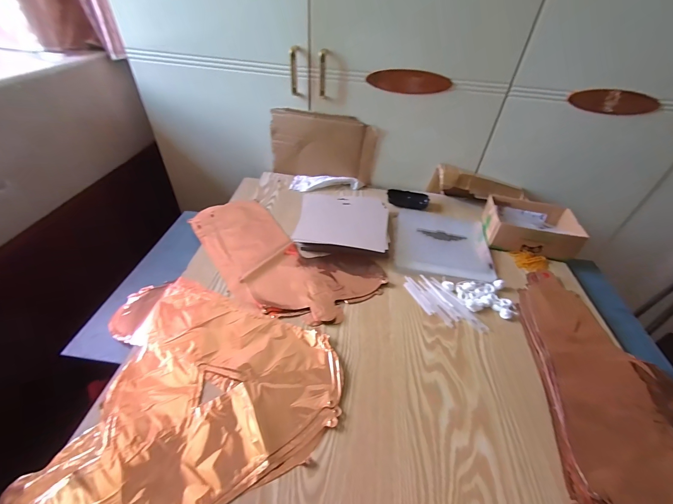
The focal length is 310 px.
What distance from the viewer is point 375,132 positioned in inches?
31.10

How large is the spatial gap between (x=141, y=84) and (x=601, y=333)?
1.181 m

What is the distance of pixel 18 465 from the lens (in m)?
0.777

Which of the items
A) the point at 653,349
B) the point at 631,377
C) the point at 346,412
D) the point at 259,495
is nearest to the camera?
the point at 259,495

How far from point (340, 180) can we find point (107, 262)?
0.935m

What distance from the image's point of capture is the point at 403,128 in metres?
0.780

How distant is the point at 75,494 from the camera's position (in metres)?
0.335

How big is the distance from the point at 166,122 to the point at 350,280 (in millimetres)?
714

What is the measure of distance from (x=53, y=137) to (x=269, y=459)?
97.7cm

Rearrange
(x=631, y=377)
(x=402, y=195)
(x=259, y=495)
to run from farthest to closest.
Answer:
(x=402, y=195) → (x=631, y=377) → (x=259, y=495)

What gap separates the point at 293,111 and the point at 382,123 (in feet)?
0.745

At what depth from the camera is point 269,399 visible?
420 millimetres

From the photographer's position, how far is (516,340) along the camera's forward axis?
532 millimetres

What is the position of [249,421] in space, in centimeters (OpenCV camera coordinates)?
(-11.3, 22.1, 39.8)

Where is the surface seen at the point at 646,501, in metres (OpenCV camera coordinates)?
(0.375, 0.302, 0.370)

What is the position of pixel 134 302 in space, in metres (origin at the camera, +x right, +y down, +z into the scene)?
(-0.366, 0.091, 0.554)

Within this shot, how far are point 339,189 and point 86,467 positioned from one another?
28.46 inches

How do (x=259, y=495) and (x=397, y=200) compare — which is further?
(x=397, y=200)

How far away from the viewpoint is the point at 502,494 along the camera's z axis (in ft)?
1.206

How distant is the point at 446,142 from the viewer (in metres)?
0.784

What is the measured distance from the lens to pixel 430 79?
69.3 cm

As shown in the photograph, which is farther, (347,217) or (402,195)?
(402,195)
